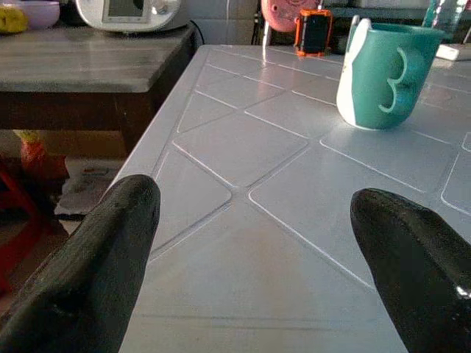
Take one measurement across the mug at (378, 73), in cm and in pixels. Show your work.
Real size ~ 7.3 cm
Edge pixels: (343, 66), (424, 84)
Size in pixels = sqrt((424 - 343)**2 + (84 - 66)**2) = 83 px
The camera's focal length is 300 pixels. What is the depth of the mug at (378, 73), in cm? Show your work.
Depth = focal length * real size / size in pixels = 300 * 7.3 / 83 = 26.4 cm
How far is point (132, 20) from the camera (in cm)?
71.4
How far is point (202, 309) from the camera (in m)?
0.130
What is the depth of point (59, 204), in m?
0.879
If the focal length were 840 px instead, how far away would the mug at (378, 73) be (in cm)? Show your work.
Depth = focal length * real size / size in pixels = 840 * 7.3 / 83 = 73.9 cm
